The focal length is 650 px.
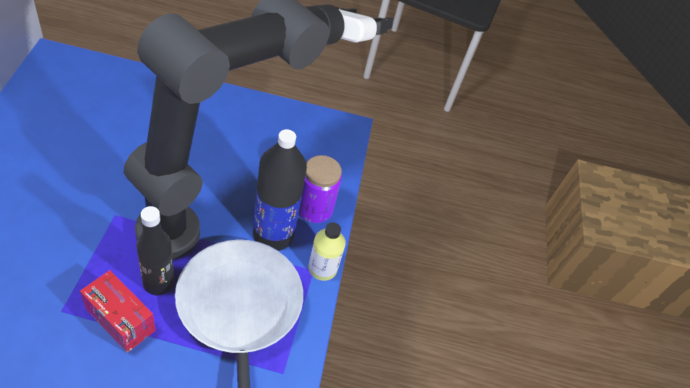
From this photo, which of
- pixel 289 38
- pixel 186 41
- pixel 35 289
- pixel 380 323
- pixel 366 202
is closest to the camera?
pixel 186 41

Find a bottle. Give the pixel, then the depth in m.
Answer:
(279,192), 1.193 m

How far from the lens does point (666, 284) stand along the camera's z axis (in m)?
2.209

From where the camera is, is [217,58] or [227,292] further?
[227,292]

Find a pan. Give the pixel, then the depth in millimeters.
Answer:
(239, 299), 1268 millimeters

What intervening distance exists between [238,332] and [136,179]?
34.2cm

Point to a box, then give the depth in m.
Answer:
(118, 311), 1.140 m

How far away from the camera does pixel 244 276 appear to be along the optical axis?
1.299 m

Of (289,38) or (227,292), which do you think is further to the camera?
(227,292)

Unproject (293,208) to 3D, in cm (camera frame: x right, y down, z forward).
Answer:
(-9.9, 2.7, 125.1)

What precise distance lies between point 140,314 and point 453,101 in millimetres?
1908

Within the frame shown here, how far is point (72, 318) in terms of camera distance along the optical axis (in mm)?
1195

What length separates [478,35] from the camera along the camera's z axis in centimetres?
247.4

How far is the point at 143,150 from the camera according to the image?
3.782 ft

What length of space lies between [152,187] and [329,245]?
344 mm

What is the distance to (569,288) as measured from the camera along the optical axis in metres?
2.324

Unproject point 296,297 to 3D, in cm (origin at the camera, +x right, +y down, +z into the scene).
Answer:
(-9.3, 20.1, 126.0)

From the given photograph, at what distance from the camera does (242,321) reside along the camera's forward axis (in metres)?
1.241

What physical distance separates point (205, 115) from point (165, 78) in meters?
0.573

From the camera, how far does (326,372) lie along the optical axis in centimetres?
200.5
